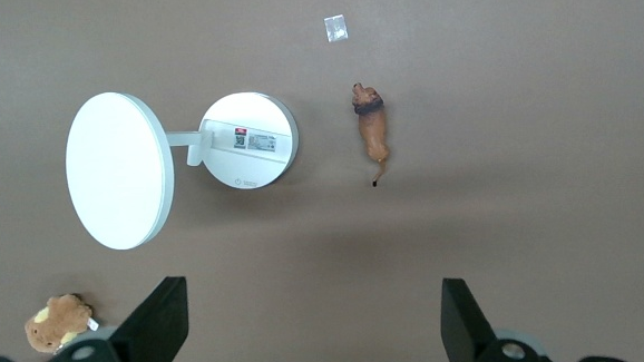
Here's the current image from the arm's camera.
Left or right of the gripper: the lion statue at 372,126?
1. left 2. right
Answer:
2
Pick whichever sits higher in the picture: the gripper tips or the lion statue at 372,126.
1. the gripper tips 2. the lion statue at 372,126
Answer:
2
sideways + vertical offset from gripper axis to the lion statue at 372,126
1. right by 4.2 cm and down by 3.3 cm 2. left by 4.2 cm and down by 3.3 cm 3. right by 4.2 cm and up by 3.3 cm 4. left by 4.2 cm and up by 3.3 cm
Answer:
3
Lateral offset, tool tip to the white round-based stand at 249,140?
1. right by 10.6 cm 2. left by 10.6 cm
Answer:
2
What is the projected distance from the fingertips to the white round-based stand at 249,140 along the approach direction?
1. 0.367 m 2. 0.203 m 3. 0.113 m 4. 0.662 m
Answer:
1
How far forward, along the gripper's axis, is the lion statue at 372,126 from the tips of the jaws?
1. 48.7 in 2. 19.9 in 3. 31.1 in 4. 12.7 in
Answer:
4
